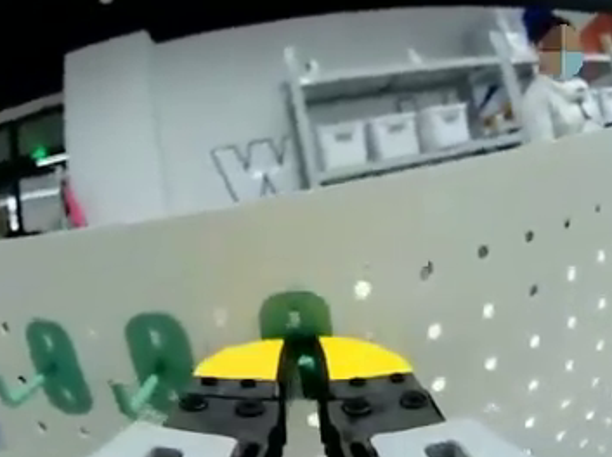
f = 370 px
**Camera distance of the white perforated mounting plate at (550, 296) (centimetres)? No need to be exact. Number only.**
14

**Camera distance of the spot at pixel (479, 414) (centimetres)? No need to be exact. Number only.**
14

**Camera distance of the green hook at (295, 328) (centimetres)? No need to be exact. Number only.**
13

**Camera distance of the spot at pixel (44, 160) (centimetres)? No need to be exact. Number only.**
291

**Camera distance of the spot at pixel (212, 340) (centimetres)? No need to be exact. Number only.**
13

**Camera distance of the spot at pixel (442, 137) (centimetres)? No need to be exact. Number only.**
203

